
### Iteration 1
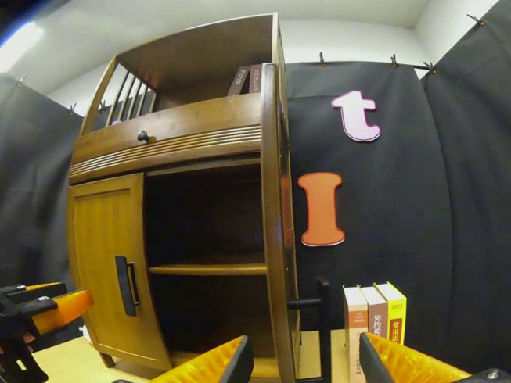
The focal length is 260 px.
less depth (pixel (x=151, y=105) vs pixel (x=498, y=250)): pixel (x=498, y=250)

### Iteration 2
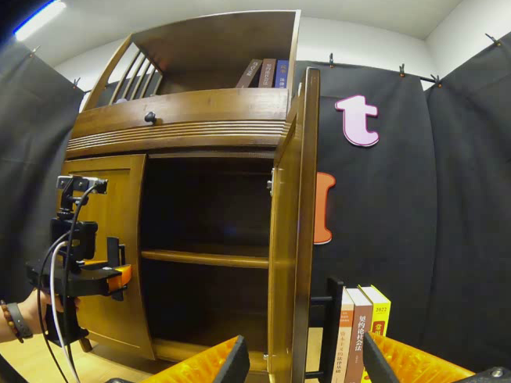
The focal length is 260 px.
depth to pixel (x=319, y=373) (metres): 0.179
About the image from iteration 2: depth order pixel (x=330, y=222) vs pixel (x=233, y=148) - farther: pixel (x=330, y=222)
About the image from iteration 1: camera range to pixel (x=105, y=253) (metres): 0.519
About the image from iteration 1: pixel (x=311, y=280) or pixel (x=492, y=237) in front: pixel (x=492, y=237)
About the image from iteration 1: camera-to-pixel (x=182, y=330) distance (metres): 0.662
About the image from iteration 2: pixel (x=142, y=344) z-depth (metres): 0.444
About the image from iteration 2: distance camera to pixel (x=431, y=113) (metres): 0.992
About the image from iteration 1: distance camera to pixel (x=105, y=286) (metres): 0.505
